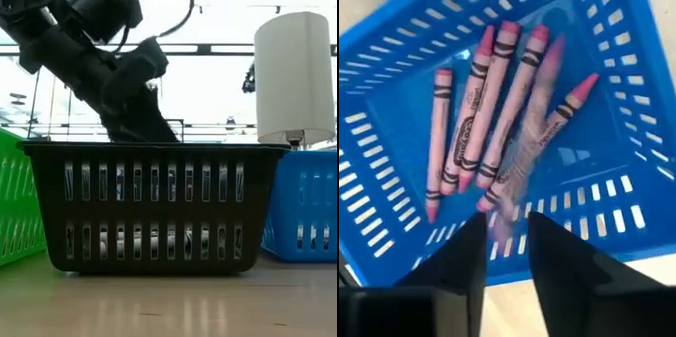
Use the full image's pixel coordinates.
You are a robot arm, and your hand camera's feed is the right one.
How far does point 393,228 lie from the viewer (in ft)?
0.54

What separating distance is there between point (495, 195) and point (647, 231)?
0.255ft

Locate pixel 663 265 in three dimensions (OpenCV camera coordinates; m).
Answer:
(0.081, 0.051, 0.165)

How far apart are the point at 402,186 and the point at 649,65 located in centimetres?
14.0

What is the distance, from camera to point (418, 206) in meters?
0.18

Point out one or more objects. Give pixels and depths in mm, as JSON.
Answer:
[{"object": "blurred pinkish crayon", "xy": [532, 141], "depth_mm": 150}, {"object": "pink crayons", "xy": [475, 122], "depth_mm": 151}]

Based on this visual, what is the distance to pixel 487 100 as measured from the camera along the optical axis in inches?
5.77

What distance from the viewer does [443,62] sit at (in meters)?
0.15

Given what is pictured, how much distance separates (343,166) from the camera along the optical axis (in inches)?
5.82

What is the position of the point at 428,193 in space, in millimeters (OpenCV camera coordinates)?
(-46, 14, 174)

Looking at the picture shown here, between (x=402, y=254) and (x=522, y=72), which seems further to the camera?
(x=402, y=254)

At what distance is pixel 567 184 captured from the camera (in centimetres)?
15.7

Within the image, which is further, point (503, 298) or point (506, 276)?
point (503, 298)

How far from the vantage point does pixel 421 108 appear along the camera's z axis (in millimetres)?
164

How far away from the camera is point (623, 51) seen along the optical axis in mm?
107

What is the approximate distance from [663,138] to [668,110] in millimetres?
12

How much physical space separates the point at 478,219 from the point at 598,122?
0.263 ft

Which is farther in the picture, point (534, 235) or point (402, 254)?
point (402, 254)
